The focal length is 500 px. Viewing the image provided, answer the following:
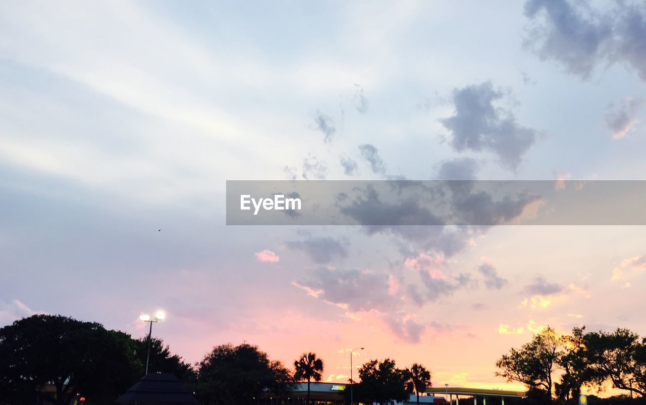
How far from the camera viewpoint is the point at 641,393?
60.2 metres

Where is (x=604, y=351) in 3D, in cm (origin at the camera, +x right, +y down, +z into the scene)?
(3568, 1885, 6309)

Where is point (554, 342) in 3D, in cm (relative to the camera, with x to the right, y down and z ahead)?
(3647, 2194, 7825)

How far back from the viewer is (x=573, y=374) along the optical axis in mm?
68688

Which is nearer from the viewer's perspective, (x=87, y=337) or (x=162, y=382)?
(x=162, y=382)

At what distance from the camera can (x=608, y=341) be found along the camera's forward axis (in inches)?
2464

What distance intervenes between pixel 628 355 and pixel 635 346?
55.1 inches

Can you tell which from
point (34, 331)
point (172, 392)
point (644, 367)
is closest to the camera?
point (172, 392)

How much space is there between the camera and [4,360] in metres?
68.8

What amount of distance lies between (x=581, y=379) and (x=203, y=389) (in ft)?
180

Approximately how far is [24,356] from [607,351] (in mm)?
78364

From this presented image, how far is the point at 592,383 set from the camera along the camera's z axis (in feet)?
213

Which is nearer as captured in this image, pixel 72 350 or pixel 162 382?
pixel 162 382

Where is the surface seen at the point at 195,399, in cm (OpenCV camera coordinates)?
(-878, 1358, 3428)

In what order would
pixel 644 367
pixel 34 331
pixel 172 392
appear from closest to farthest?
pixel 172 392
pixel 644 367
pixel 34 331

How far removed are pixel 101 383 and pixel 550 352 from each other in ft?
227

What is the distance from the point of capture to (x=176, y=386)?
110 feet

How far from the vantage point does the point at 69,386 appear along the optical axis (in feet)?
242

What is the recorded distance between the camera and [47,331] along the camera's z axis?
7281cm

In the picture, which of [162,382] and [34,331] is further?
[34,331]

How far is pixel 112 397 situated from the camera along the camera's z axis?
246 feet

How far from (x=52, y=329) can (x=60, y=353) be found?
4894 mm

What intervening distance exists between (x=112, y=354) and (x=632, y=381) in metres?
71.3
